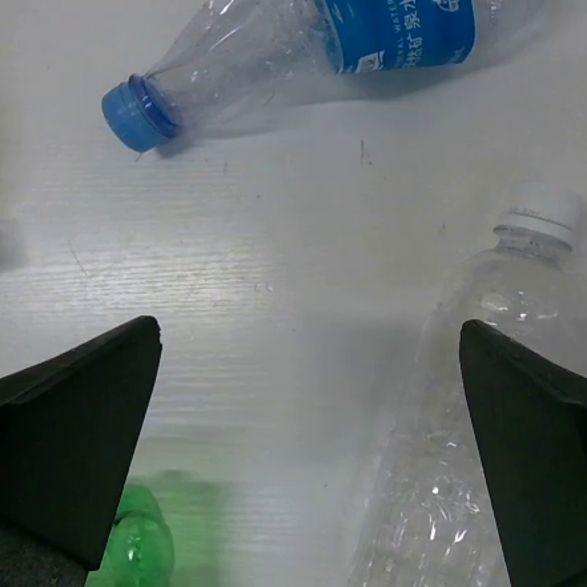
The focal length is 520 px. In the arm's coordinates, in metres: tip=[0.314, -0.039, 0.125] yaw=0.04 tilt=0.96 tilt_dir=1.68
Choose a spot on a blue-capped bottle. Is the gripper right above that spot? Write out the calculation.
Blue-capped bottle: pixel (342, 28)
Going straight down, the gripper lands at: (337, 322)
Offset right in the picture ≈ 0.007 m
Offset up in the picture ≈ 0.119 m
Picture right, in the arm's axes = (cos(yaw), sin(yaw)) = (cos(0.04), sin(0.04)) = (0.999, 0.040)
Picture up, in the arm's axes = (-sin(yaw), cos(yaw)) = (-0.040, 0.999)
Move = offset right * picture right + offset up * picture up = 0.007 * (0.999, 0.040) + 0.119 * (-0.040, 0.999) = (0.002, 0.119) m
Goal = tip + move = (0.314, -0.039) + (0.002, 0.119) = (0.316, 0.080) m
Length of the move = sqrt(0.002^2 + 0.119^2) = 0.119 m
Lined up (within 0.02 m)? 0.119 >= 0.02, so no
